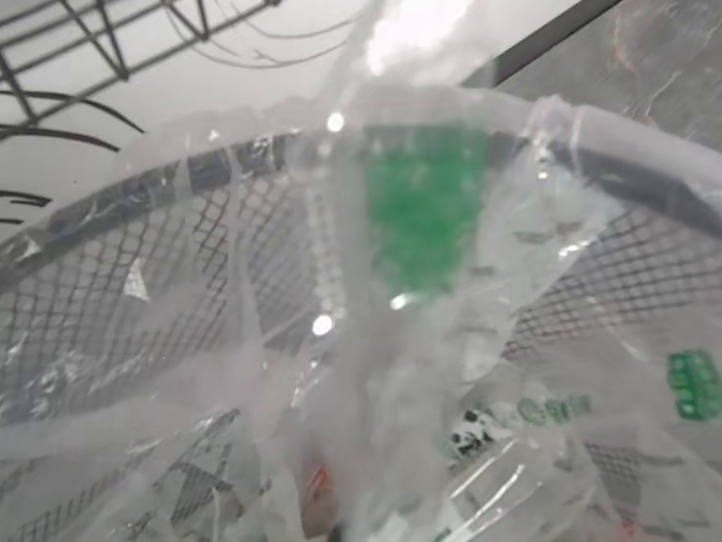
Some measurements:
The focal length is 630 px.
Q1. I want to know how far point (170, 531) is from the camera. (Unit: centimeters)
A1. 16.8 cm

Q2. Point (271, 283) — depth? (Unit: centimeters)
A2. 14.7 cm

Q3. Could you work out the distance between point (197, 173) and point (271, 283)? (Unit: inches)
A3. 1.3 in

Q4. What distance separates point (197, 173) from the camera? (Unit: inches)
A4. 5.0 in

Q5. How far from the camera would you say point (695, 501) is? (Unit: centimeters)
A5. 14.5 cm

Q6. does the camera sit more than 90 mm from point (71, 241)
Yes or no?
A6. yes

